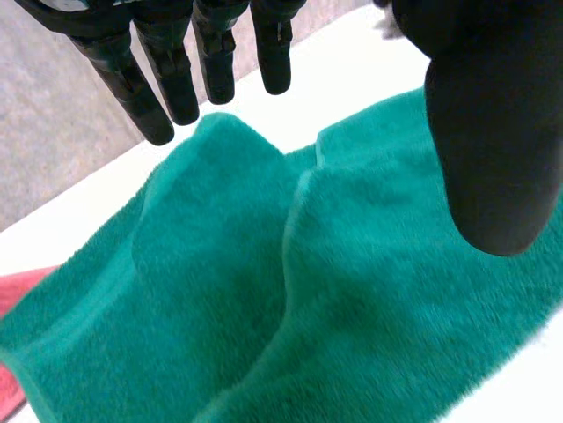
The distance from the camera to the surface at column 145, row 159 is 22.6 inches.
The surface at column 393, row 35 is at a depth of 22.2 inches.
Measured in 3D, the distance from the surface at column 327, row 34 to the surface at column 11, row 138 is 25.5 inches.
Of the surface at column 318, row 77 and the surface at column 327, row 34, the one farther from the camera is the surface at column 327, row 34.
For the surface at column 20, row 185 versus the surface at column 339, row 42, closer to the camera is the surface at column 20, row 185.
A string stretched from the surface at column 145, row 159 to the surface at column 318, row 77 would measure 12.4 inches.
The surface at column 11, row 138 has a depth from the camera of 21.2 inches.
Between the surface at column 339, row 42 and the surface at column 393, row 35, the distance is 5.4 inches.
